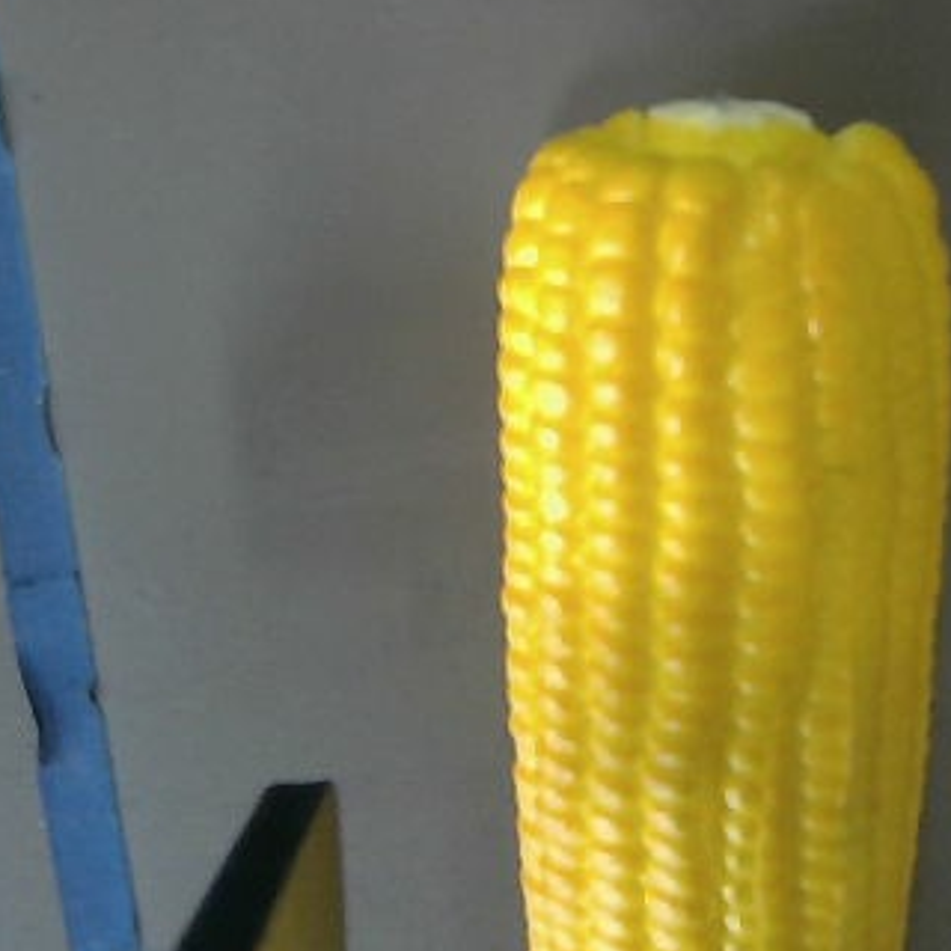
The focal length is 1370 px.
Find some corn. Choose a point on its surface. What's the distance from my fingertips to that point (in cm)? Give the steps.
Where the fingertips would meet: pixel (747, 807), depth ≈ 16.0 cm
Corn: pixel (723, 271), depth ≈ 13.9 cm
Ahead = object depth − fingertip depth = 13.9 − 16.0 = -2.1 cm
Right of the fingertips ≈ -0.4 cm
Down from the fingertips ≈ -6.2 cm
Total distance = √(ahead² + right² + down²) = √((-2.1)² + (-0.4)² + (-6.2)²) = 6.6 cm
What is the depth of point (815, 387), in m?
0.141
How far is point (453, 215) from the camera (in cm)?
17.7
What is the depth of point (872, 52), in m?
0.176
